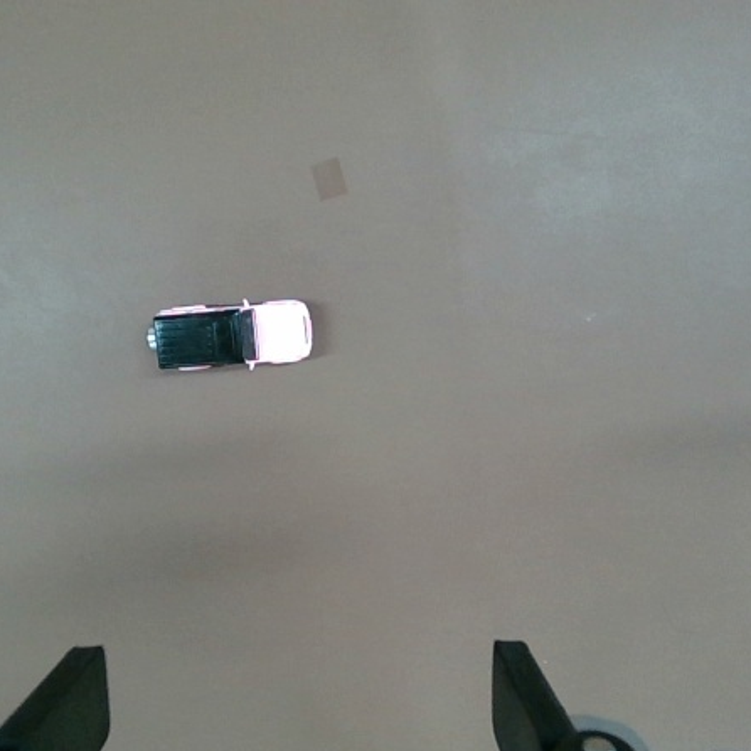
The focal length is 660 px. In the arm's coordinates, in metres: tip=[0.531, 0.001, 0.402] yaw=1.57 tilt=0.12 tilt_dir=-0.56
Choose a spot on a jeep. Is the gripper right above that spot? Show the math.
Jeep: at (233, 334)
Spot straight below the gripper: (364, 393)
Gap right in the picture ≈ -0.103 m
Gap up in the picture ≈ 0.055 m
Picture right, in the arm's axes = (cos(yaw), sin(yaw)) = (cos(1.57), sin(1.57)) = (0.001, 1.000)
Picture up, in the arm's axes = (-sin(yaw), cos(yaw)) = (-1.000, 0.001)
Move = gap right × picture right + gap up × picture up = -0.103 × (0.001, 1.000) + 0.055 × (-1.000, 0.001) = (-0.055, -0.103) m
New position = tip + move = (0.531, 0.001) + (-0.055, -0.103) = (0.476, -0.102) m
Distance to move = √((-0.055)² + (-0.103)²) = 0.117 m
Lined up (within 0.02 m)? 0.117 ≥ 0.02, so no
